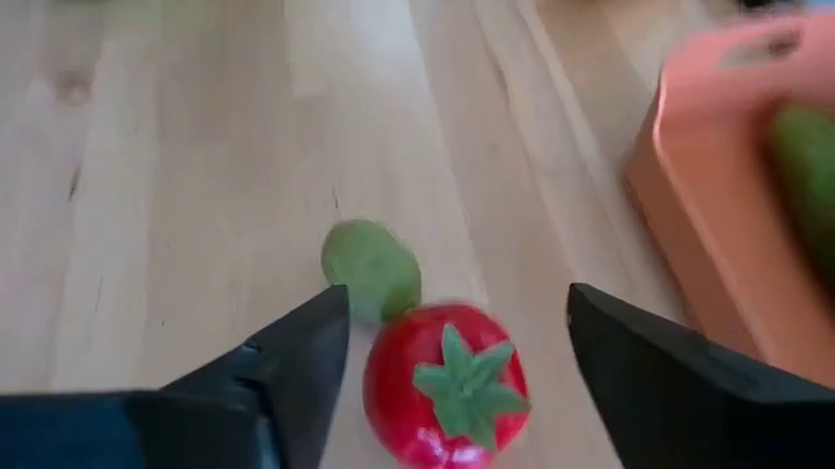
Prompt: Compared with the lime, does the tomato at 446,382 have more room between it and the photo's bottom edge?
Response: No.

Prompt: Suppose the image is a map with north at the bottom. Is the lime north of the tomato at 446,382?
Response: No.

